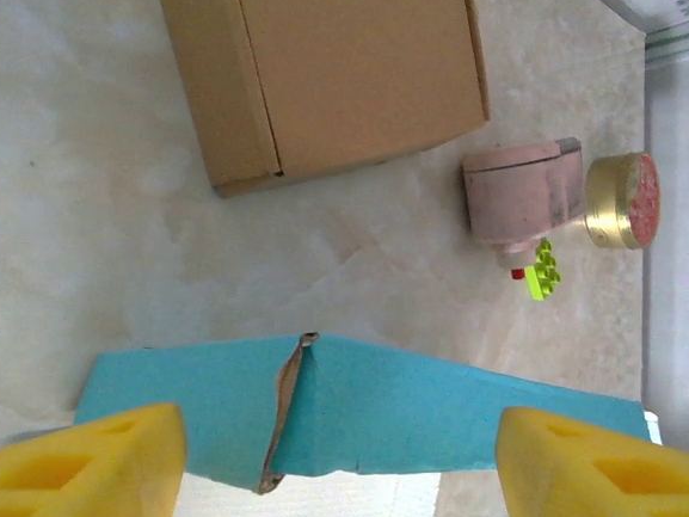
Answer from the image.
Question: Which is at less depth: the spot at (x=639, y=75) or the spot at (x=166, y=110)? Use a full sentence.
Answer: Between the spot at (x=639, y=75) and the spot at (x=166, y=110), the one more in the foreground is the spot at (x=166, y=110).

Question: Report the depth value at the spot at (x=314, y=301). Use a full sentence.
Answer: Along the camera's viewing axis, the spot at (x=314, y=301) is 25.1 centimeters out.

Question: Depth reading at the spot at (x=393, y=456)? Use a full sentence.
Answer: Relative to the camera, the spot at (x=393, y=456) sits at a depth of 9.9 centimeters.

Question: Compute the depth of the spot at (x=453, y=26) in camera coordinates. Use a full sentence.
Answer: The distance between the lens and the spot at (x=453, y=26) is 24.0 centimeters.

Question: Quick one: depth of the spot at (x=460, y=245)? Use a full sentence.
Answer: Looking through the camera, the spot at (x=460, y=245) is about 33.5 centimeters away.

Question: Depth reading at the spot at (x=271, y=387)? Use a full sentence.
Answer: Relative to the camera, the spot at (x=271, y=387) sits at a depth of 9.9 centimeters.

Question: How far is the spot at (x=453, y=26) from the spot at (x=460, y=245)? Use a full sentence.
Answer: The Euclidean distance from the spot at (x=453, y=26) to the spot at (x=460, y=245) measures 14.8 centimeters.

